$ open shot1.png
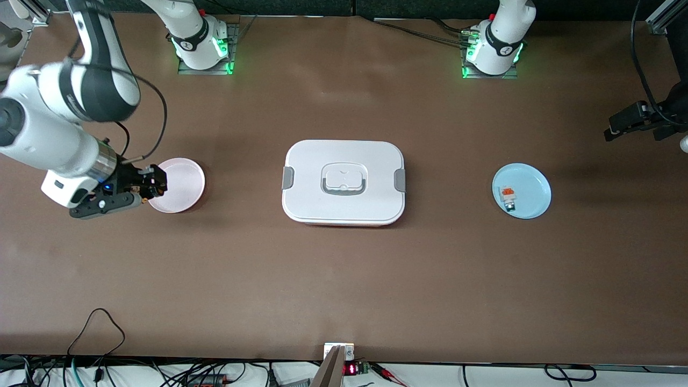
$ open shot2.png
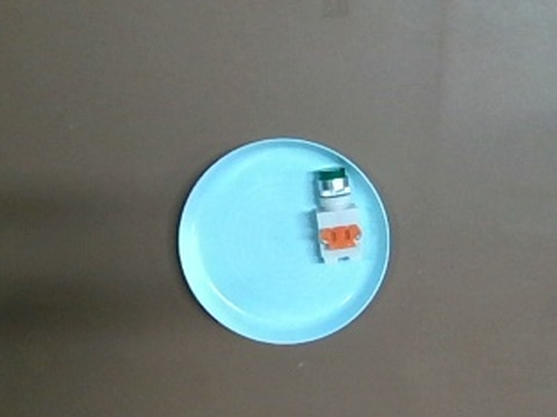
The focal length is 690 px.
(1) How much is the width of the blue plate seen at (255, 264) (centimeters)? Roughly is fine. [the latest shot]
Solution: about 19 cm
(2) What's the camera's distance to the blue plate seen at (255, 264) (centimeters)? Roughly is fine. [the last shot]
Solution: about 62 cm
